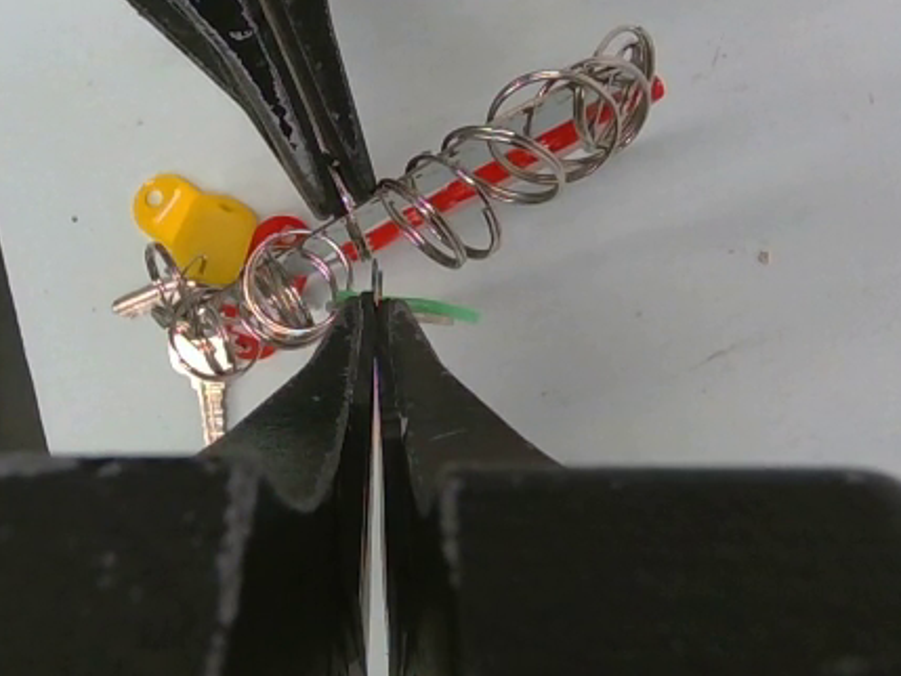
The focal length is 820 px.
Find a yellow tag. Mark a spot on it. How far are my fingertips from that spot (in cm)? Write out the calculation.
Where the fingertips would meet: at (376, 314), depth ≈ 14.9 cm
Yellow tag: at (202, 227), depth ≈ 27.3 cm
Forward = object depth − fingertip depth = 27.3 − 14.9 = 12.4 cm
Right of the fingertips ≈ -5.9 cm
Down from the fingertips ≈ -1.5 cm
Total distance = √(forward² + right² + down²) = √(12.4² + (-5.9)² + (-1.5)²) = 13.8 cm
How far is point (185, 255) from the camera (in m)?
0.271
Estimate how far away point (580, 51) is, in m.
0.289
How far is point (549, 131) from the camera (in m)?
0.165
